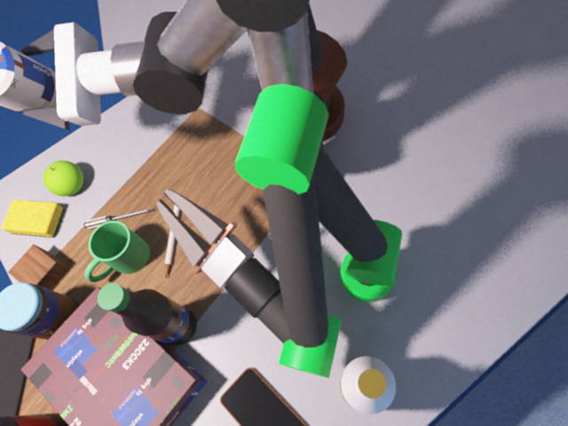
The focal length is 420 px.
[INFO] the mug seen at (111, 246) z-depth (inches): 28.9
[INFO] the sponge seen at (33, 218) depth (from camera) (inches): 30.0
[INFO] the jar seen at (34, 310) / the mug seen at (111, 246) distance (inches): 6.5
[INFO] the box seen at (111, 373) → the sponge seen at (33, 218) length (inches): 13.2
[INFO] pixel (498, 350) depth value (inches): 24.5
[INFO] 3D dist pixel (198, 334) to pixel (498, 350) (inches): 18.0
